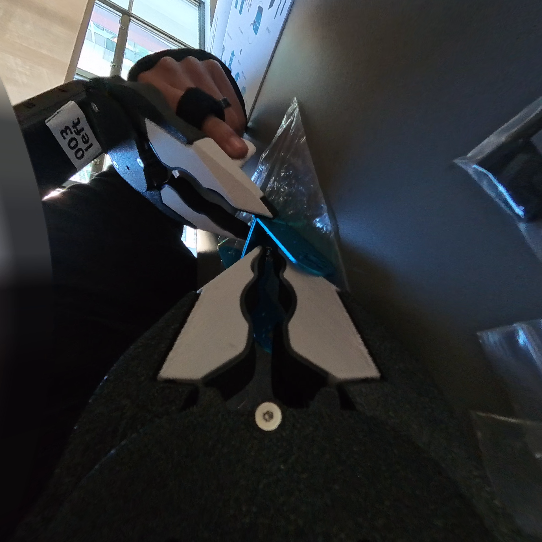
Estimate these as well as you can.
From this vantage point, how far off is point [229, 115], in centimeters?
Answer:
I'd estimate 19.9 cm.
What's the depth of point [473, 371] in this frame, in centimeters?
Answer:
The camera is 6.6 cm from point [473, 371].
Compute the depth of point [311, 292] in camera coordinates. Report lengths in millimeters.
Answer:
It's 95 mm away.
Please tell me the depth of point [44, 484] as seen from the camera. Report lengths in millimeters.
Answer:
Roughly 223 mm.
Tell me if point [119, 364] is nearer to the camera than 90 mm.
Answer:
Yes
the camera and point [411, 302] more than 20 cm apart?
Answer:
No
